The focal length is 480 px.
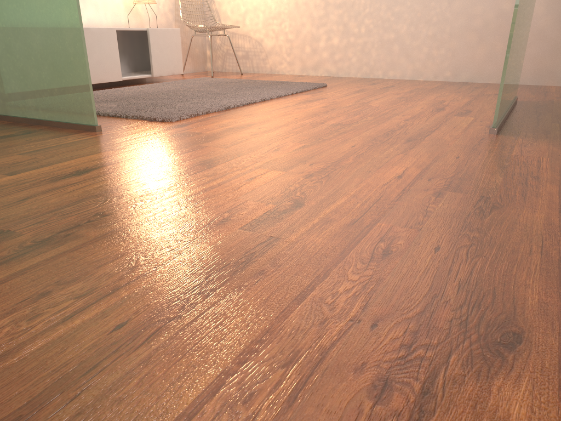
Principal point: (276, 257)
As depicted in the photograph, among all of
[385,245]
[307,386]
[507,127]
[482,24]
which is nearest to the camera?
[307,386]

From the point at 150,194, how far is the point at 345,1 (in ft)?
13.5

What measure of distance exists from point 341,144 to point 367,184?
557 millimetres

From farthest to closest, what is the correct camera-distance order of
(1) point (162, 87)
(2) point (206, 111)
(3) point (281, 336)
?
1. (1) point (162, 87)
2. (2) point (206, 111)
3. (3) point (281, 336)

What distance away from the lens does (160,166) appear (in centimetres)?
163

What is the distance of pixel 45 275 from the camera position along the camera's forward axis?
0.91 metres

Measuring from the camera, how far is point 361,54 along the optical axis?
187 inches

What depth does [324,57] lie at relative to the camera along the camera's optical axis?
4.93m

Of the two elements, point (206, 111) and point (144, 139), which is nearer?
point (144, 139)

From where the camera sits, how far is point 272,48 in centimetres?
515

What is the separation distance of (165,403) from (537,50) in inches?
181

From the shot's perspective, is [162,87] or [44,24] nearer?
[44,24]

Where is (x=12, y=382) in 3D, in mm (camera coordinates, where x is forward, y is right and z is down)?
(629, -344, 163)

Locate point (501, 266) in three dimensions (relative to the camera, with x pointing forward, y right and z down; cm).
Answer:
(94, 44, 2)

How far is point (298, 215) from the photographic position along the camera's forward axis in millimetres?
1202

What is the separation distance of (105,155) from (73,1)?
0.73 metres

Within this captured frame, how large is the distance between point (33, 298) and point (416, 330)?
2.10ft

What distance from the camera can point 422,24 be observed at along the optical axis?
4401 millimetres

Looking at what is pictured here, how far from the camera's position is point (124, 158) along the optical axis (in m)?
1.75

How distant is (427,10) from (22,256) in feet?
14.5

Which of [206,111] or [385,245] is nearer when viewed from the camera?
[385,245]

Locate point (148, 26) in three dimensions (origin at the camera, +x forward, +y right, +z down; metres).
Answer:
(4.67, -1.24, -2.24)

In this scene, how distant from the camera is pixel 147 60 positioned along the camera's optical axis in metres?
4.66
